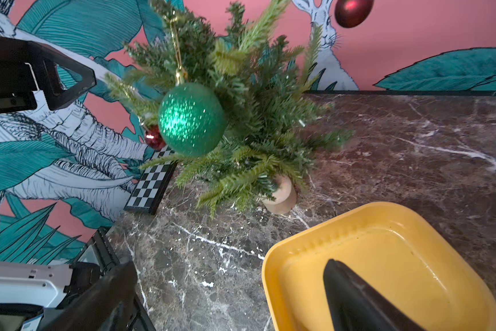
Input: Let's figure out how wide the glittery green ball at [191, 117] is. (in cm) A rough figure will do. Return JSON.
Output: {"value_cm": 5}
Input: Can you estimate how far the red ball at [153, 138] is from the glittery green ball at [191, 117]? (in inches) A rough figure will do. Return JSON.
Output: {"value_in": 4}
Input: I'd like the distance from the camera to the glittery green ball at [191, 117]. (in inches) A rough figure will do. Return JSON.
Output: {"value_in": 6}
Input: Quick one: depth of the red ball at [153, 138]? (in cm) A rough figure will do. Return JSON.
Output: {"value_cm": 22}
